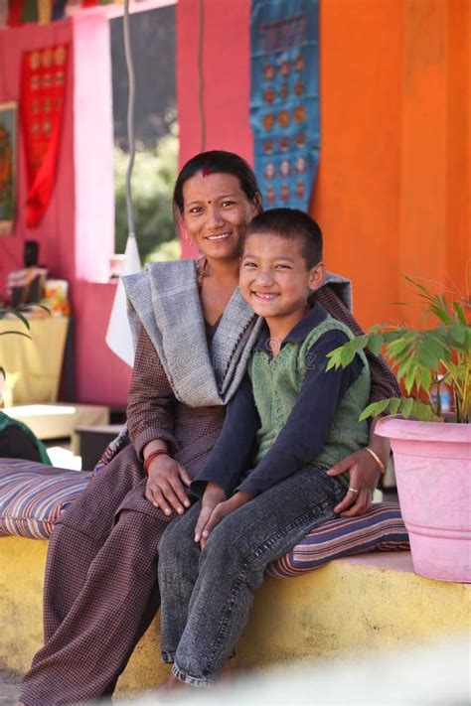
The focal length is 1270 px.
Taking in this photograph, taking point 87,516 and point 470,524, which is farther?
point 87,516

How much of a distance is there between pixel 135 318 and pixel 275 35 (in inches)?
142

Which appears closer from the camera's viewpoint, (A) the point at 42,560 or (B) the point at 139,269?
(A) the point at 42,560

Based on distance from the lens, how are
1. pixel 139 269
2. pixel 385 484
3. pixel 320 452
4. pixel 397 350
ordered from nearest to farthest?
pixel 397 350 → pixel 320 452 → pixel 139 269 → pixel 385 484

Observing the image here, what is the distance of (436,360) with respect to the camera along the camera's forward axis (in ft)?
8.02

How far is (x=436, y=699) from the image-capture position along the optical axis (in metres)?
1.66

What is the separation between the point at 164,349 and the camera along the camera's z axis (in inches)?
130

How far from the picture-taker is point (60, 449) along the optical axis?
6.40 m

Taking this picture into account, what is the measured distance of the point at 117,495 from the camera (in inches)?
125

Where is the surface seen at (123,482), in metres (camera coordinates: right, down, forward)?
(-0.28, 0.33, 3.22)

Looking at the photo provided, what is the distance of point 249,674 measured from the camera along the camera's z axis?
116 inches

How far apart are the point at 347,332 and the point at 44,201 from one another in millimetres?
6085

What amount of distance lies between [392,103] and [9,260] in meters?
3.88

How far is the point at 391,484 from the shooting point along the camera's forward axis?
18.2 feet

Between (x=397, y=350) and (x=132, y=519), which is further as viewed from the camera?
(x=132, y=519)

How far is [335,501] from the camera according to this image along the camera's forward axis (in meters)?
2.90

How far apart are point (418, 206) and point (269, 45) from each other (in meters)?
1.40

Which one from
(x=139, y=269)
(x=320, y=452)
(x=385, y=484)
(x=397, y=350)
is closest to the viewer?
(x=397, y=350)

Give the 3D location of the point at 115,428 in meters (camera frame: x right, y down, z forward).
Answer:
(-0.56, 0.36, 5.98)

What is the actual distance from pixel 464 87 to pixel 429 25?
32 centimetres

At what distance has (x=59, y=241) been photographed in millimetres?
8703

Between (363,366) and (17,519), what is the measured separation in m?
1.03

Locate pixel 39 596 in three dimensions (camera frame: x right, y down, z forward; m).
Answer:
(-0.54, 0.67, 3.48)
